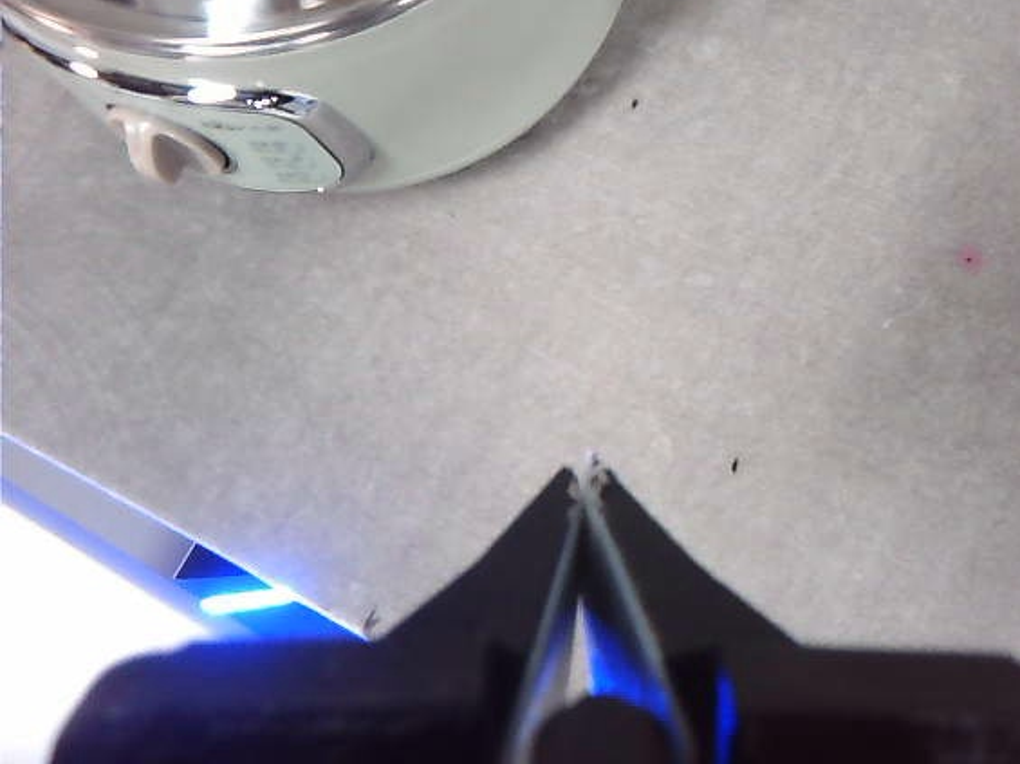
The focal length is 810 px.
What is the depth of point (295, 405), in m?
0.357
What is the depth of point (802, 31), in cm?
37.3
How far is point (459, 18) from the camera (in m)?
0.253
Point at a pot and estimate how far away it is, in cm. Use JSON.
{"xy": [416, 78], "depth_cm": 26.8}
